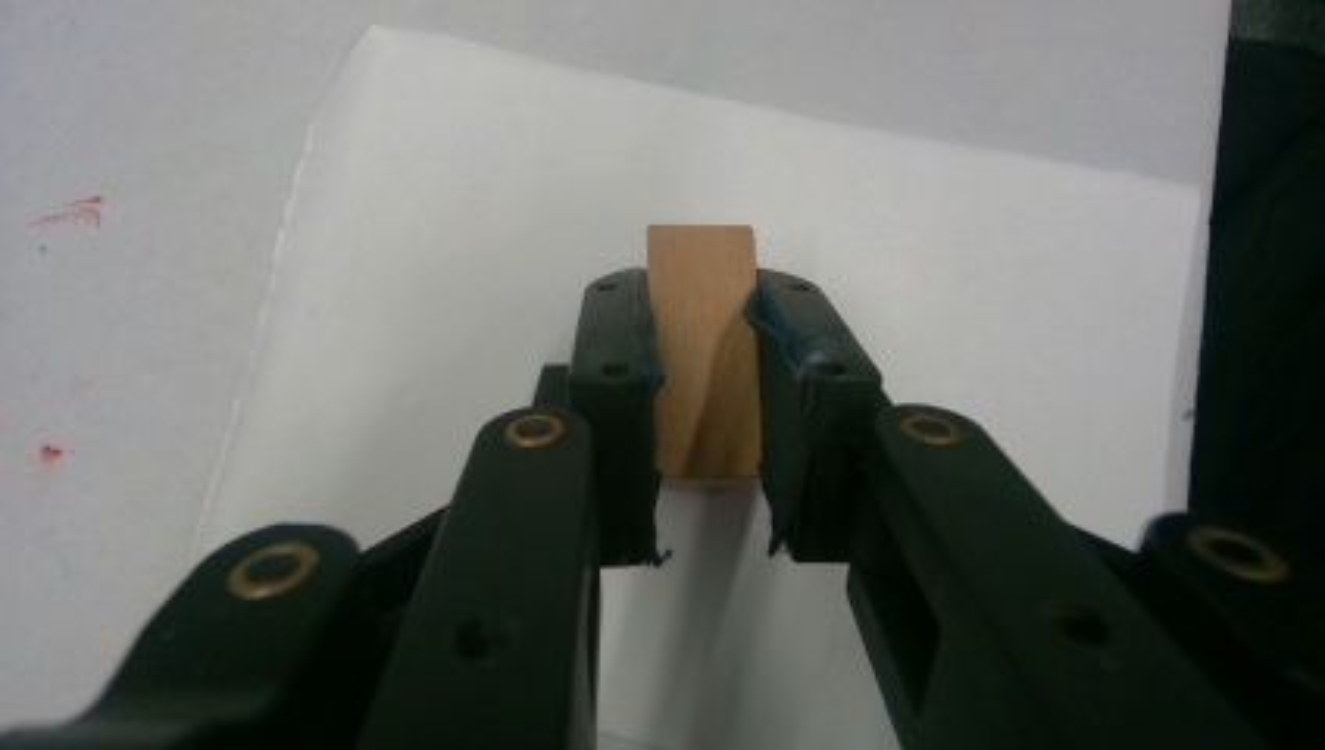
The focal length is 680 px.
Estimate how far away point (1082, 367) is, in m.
0.114
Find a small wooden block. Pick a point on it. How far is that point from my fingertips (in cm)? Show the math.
Where the fingertips would meet: at (693, 346), depth: about 10.8 cm
Small wooden block: at (701, 257), depth: about 10.3 cm
Forward = object depth - fingertip depth = 10.3 - 10.8 = -0.5 cm
Right of the fingertips: about 0.1 cm
Down from the fingertips: about -1.3 cm
Straight-line distance = sqrt(forward^2 + right^2 + down^2) = sqrt((-0.5)^2 + 0.1^2 + (-1.3)^2) = 1.4 cm
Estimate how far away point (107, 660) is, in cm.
10.4
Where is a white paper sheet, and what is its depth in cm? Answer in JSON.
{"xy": [498, 164], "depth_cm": 12.2}
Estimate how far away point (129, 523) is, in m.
0.109
